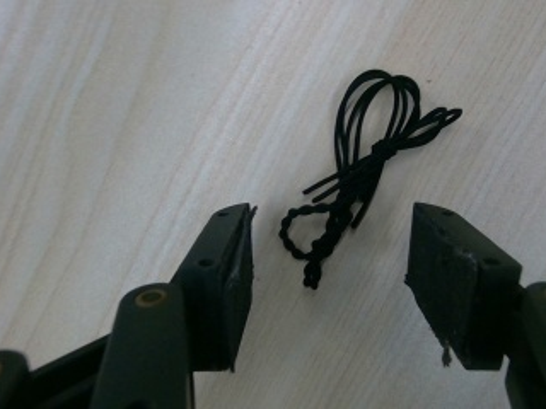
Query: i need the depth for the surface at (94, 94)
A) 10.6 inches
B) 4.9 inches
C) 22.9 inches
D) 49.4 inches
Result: B
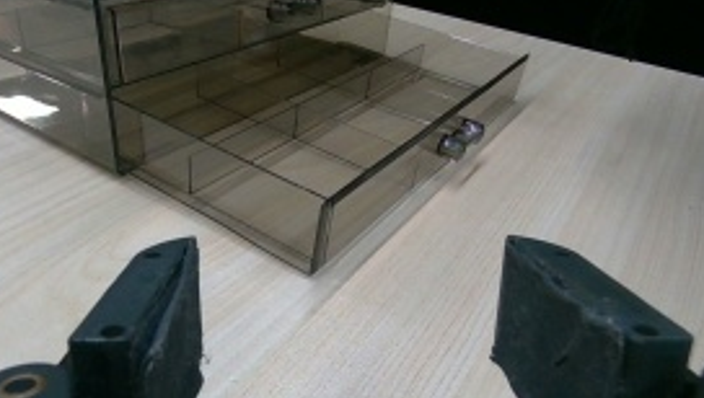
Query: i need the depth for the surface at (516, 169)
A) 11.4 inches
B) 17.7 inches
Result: A
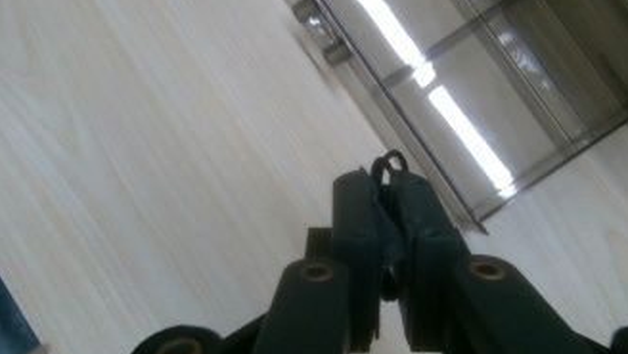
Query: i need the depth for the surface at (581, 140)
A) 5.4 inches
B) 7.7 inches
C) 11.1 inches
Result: B
